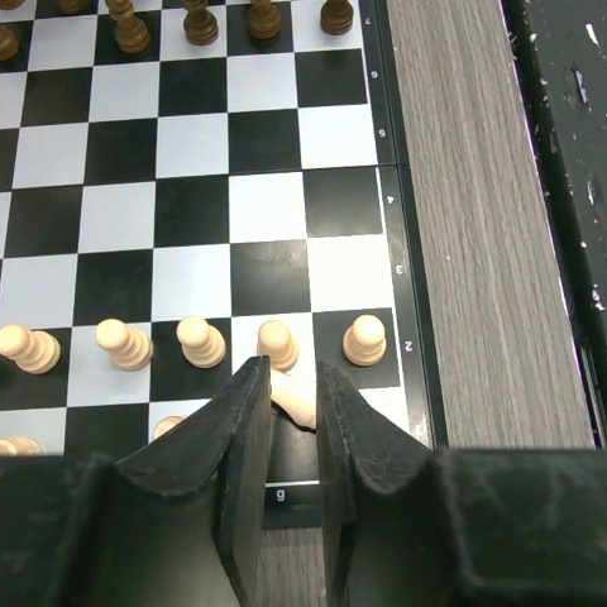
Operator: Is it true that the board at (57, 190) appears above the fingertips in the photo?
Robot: Yes.
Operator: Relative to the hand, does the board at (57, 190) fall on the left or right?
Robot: left
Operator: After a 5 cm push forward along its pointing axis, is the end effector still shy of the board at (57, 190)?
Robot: Yes.
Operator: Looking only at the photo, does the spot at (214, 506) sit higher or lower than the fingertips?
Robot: Lower.
